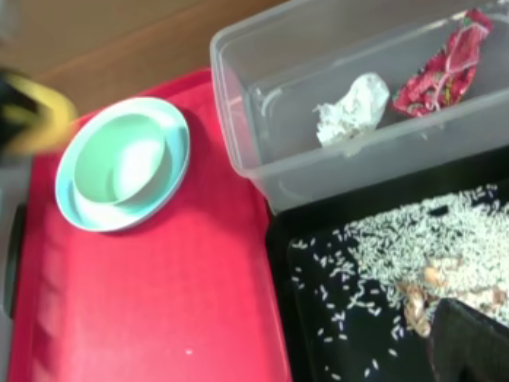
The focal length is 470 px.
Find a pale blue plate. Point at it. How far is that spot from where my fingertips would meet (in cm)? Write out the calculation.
Where the fingertips would meet: pixel (201, 319), depth ~ 9.5 cm
Pale blue plate: pixel (95, 217), depth ~ 54.9 cm
Forward = object depth - fingertip depth = 54.9 - 9.5 = 45.4 cm
Right of the fingertips ~ -12.4 cm
Down from the fingertips ~ 4.9 cm
Straight-line distance = sqrt(forward**2 + right**2 + down**2) = sqrt(45.4**2 + (-12.4)**2 + 4.9**2) = 47.3 cm
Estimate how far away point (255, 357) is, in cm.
40.4
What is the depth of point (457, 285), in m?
0.370
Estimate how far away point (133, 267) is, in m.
0.502
